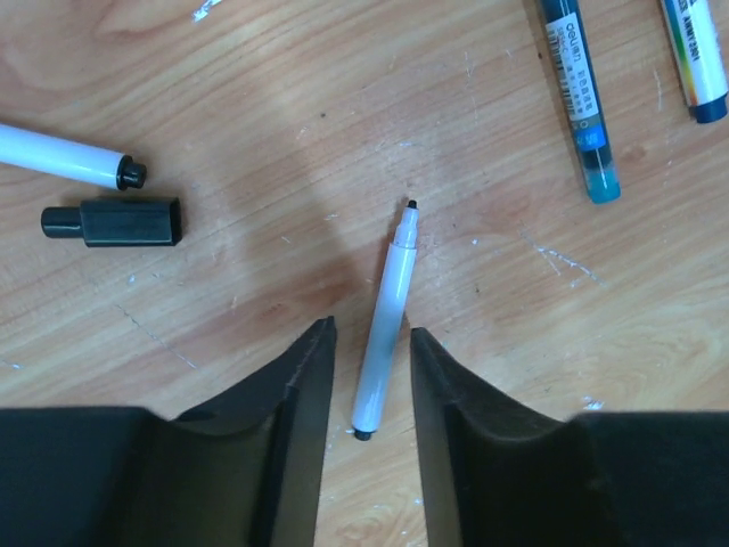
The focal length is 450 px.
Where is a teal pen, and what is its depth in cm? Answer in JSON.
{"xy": [565, 31], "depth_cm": 12.7}
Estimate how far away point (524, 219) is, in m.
0.153
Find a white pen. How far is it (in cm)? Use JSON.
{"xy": [401, 255], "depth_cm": 14.3}
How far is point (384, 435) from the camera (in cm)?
16.8
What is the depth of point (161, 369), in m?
0.145
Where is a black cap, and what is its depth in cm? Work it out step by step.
Pixel: (107, 222)
Edge pixels: (111, 199), (111, 246)
Apparent span = 246 - 199 = 47 px
True span ≈ 1.3 cm
Depth = focal length × true span / apparent span = 450 × 1.3 / 47 = 12.4 cm
